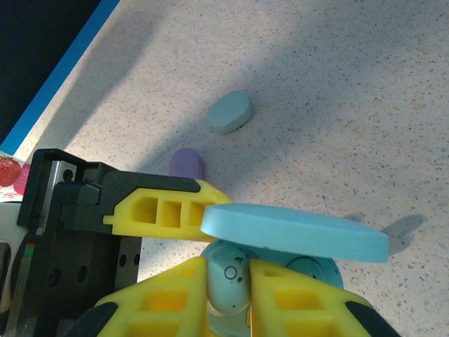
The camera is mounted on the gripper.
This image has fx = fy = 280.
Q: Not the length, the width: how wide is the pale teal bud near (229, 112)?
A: 5.8 centimeters.
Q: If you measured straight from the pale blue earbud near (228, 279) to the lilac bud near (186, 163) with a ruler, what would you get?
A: 26.2 centimeters.
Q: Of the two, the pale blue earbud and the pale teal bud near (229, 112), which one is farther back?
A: The pale teal bud.
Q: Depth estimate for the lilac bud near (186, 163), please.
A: 33.7 centimeters.
